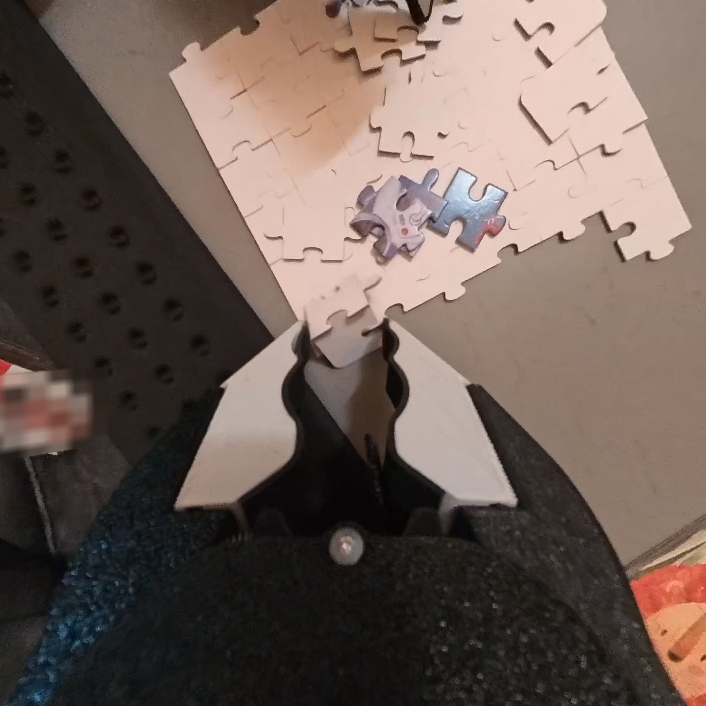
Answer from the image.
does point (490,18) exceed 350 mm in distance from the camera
no

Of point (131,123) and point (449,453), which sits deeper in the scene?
point (131,123)

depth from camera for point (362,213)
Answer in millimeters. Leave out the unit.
151

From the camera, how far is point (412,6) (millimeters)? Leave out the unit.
133

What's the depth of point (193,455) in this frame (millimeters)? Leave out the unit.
71

